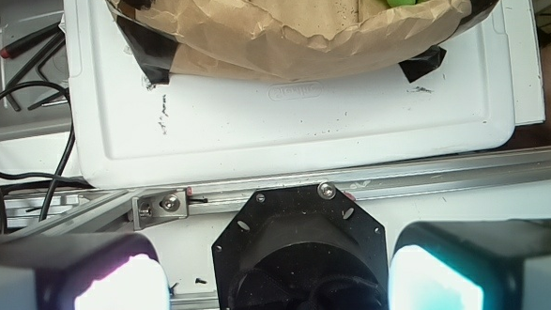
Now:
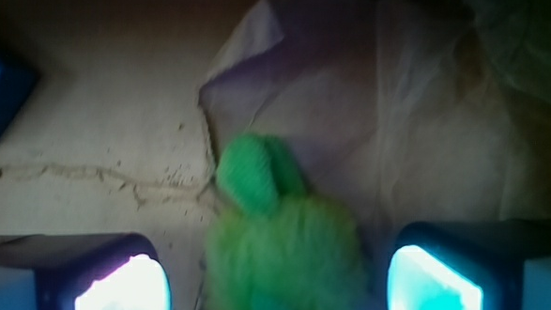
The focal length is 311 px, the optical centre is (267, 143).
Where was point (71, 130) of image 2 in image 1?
out of view
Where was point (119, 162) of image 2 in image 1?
out of view
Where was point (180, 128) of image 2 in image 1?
out of view
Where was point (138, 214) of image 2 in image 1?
out of view
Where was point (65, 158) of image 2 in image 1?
out of view
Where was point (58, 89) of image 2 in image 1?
out of view
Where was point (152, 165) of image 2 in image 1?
out of view
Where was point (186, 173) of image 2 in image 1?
out of view
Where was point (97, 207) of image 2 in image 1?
out of view
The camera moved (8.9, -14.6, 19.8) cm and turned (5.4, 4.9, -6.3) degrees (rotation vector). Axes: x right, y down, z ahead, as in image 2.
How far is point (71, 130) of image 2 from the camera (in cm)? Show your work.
Match in image 1: out of view, so can't triangulate
Depth by eye: about 10.0 cm
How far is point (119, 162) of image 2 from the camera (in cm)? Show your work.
Match in image 1: out of view, so can't triangulate
Depth by eye: about 10.1 cm
